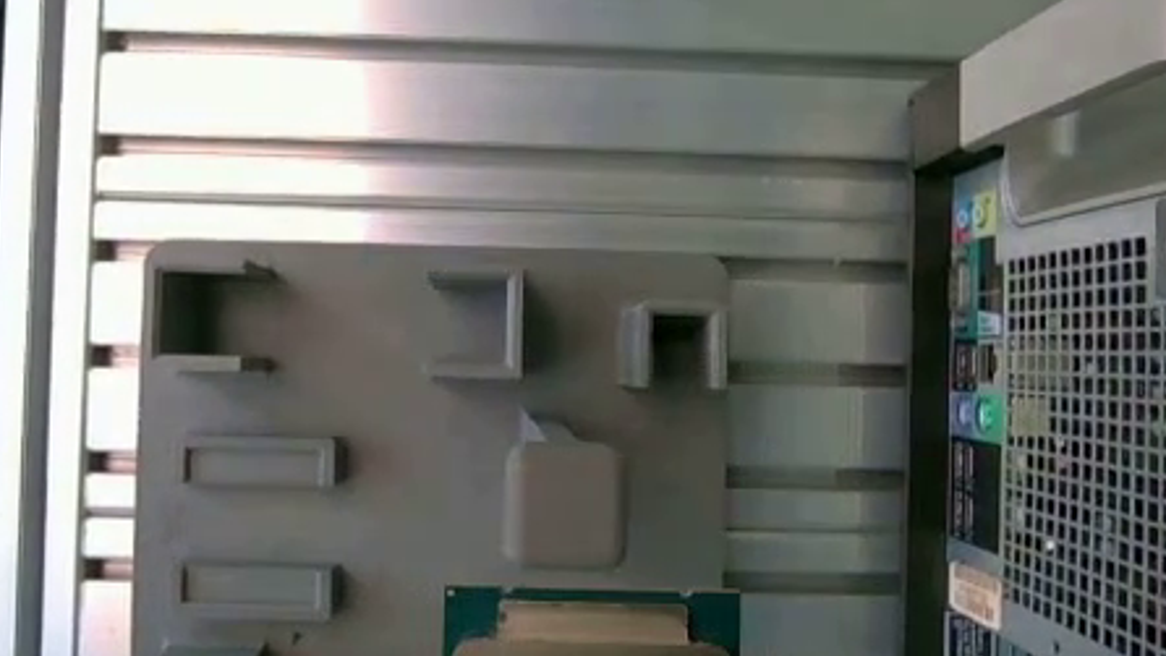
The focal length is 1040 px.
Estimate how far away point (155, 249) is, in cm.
37.0
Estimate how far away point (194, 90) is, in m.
0.393
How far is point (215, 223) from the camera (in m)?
0.393
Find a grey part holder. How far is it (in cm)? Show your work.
Position in the image: (349, 492)
Opposite edges: (138, 522), (723, 536)
Span in the image = √((723 − 138)² + (536 − 522)²) = 585 px
Real span ≈ 21.7 cm
Distance from the camera = focal length × real span / span in the image = 1040 × 21.7 / 585 = 38.6 cm
